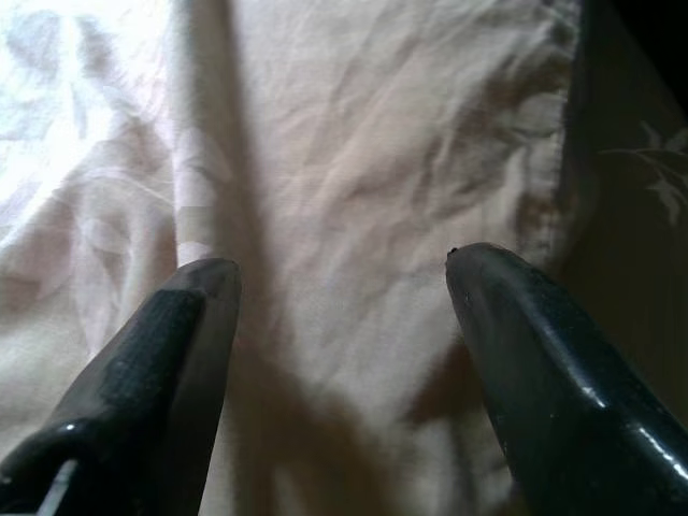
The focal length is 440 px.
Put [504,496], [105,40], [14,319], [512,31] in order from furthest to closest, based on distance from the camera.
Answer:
[105,40] → [512,31] → [14,319] → [504,496]

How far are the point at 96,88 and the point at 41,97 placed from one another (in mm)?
28

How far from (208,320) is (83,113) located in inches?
5.75

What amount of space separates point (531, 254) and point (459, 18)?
94mm

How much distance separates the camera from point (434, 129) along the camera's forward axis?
0.461 ft

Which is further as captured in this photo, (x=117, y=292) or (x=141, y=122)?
(x=141, y=122)

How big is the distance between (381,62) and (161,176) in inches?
3.43

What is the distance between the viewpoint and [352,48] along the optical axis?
16.1cm

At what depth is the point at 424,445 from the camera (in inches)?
4.11

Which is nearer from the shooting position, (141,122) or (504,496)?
(504,496)

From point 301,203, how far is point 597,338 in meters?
0.093

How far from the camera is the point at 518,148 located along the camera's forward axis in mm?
142

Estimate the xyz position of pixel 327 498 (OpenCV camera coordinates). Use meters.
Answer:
(-0.004, 0.061, 0.106)

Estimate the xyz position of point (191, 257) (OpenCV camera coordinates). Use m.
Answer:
(-0.042, 0.001, 0.119)

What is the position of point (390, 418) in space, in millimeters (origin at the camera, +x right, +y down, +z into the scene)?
(12, 41, 106)

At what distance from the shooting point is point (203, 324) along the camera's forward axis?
70mm

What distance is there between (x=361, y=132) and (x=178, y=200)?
63mm

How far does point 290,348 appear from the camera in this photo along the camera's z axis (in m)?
0.114

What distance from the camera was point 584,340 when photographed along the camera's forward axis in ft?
0.200

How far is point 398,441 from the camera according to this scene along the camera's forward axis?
0.104 m

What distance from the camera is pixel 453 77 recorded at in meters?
0.148

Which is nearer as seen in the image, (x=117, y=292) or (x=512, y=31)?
(x=117, y=292)

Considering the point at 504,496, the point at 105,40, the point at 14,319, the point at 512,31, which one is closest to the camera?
the point at 504,496
